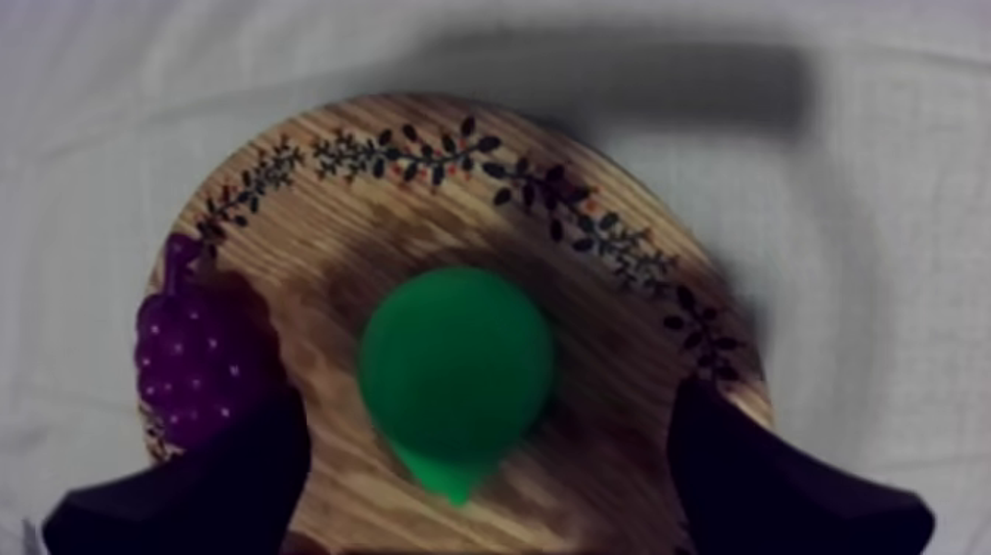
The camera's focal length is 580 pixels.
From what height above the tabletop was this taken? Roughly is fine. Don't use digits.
twenty-one centimetres
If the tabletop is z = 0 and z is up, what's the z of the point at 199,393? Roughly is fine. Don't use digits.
five centimetres
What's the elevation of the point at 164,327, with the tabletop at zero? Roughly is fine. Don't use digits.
five centimetres
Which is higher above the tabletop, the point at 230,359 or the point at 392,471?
the point at 230,359
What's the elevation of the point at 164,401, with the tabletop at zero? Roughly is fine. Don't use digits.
five centimetres
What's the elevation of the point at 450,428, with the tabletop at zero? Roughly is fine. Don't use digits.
five centimetres
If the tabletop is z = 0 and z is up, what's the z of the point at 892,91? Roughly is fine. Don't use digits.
zero centimetres
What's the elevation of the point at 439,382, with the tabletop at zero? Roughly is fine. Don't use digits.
five centimetres
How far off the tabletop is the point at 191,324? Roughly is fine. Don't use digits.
five centimetres
